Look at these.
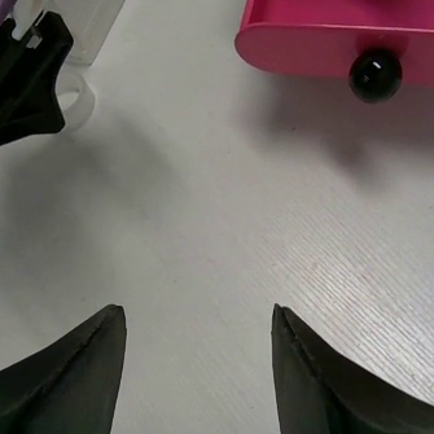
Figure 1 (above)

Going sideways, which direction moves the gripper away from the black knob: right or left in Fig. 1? Left
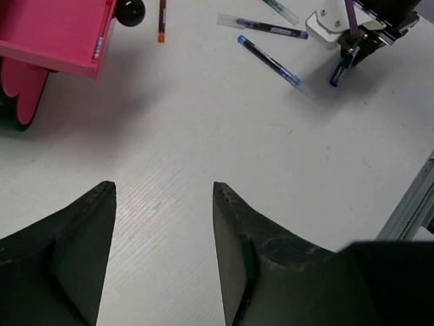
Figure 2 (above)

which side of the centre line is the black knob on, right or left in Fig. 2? Left
